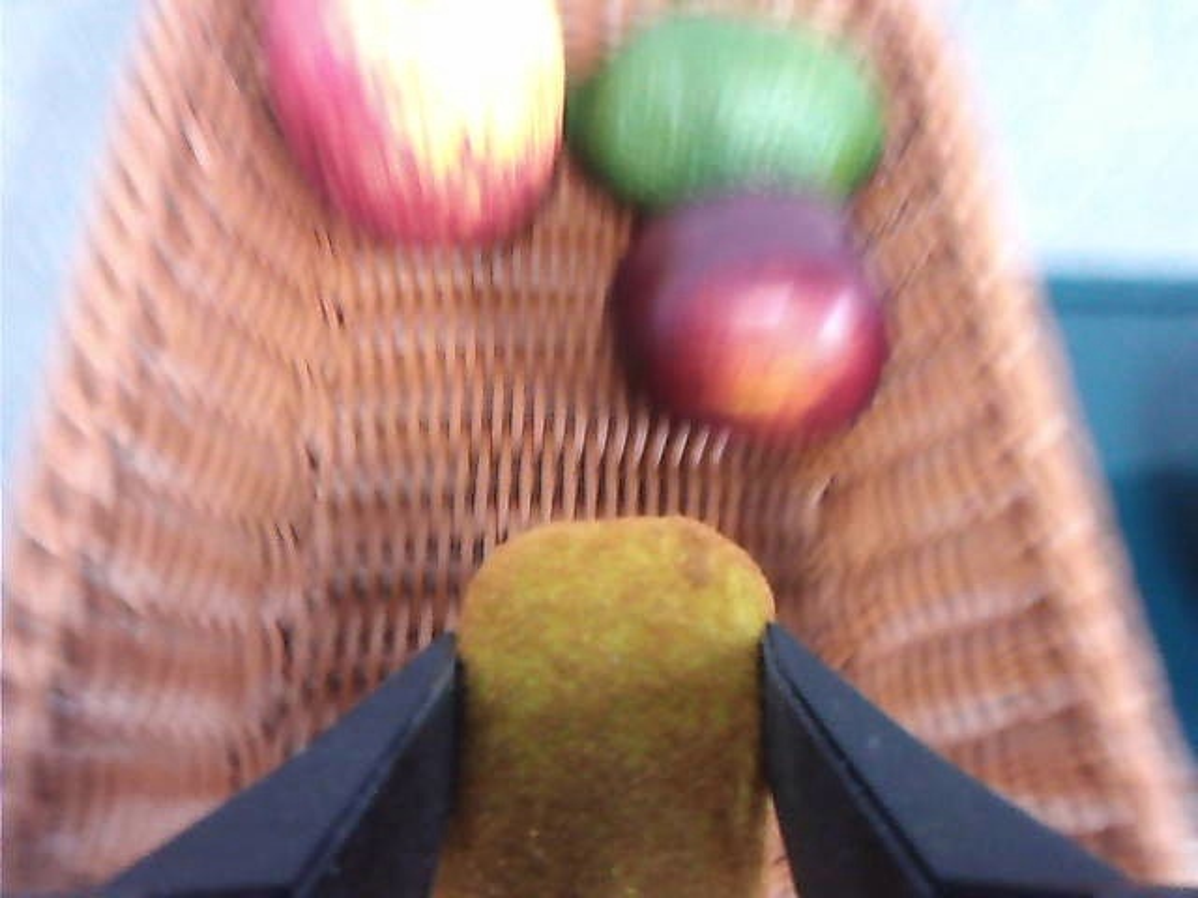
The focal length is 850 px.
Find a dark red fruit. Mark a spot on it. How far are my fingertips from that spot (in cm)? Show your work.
Where the fingertips would meet: at (620, 654), depth ≈ 12.3 cm
Dark red fruit: at (753, 313), depth ≈ 17.5 cm
Forward = object depth - fingertip depth = 17.5 - 12.3 = 5.2 cm
Right of the fingertips ≈ 2.8 cm
Down from the fingertips ≈ -5.8 cm
Distance = √(forward² + right² + down²) = √(5.2² + 2.8² + (-5.8)²) = 8.3 cm
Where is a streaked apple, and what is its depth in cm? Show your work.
Position in the image: (418, 103)
Edges: (277, 121), (562, 121)
Span in pixels = 562 - 277 = 285 px
Physical span ≈ 6.5 cm
Distance from the camera = focal length · physical span / span in pixels = 850 · 6.5 / 285 = 19.4 cm
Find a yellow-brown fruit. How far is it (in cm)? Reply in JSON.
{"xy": [614, 702], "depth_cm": 10.2}
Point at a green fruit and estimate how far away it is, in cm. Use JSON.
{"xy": [729, 103], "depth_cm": 20.1}
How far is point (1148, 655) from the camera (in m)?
0.217
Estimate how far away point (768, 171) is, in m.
0.199
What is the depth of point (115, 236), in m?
0.169
